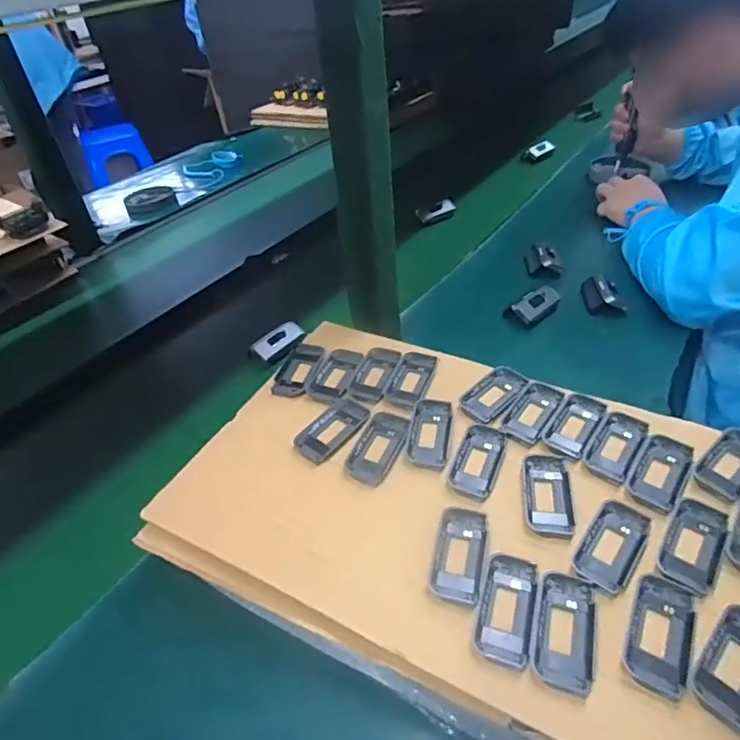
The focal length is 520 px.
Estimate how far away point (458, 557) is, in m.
0.395
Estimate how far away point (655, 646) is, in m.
0.340
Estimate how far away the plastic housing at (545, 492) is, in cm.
43.2
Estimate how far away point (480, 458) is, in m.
0.453
